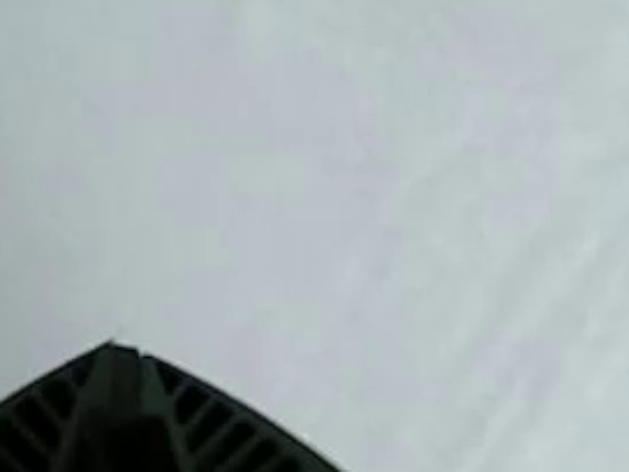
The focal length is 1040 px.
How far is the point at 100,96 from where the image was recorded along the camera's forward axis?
0.639 ft

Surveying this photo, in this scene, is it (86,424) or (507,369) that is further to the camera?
(507,369)

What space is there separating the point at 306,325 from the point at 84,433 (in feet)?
0.332

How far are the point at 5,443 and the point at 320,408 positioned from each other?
11.3 cm

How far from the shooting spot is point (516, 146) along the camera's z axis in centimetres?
20.4

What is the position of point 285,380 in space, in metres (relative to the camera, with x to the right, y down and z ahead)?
(-0.006, 0.030, 0.215)

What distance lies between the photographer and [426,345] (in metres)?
0.214

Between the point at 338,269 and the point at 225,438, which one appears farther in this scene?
the point at 338,269

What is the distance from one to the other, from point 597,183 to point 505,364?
0.132ft

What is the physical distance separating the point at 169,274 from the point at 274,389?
0.033 metres

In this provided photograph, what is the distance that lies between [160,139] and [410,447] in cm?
8.3

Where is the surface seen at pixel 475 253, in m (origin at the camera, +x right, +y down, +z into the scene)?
(0.031, 0.003, 0.209)

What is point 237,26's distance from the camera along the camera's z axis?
193 millimetres

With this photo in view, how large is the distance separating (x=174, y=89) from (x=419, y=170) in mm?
49

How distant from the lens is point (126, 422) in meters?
0.119

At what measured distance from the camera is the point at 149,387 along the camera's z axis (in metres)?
0.123

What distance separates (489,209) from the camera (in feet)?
0.678

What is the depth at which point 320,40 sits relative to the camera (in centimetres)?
19.5

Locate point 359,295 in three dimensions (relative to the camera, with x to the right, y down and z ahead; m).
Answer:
(0.009, 0.012, 0.210)

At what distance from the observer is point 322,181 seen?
203 mm
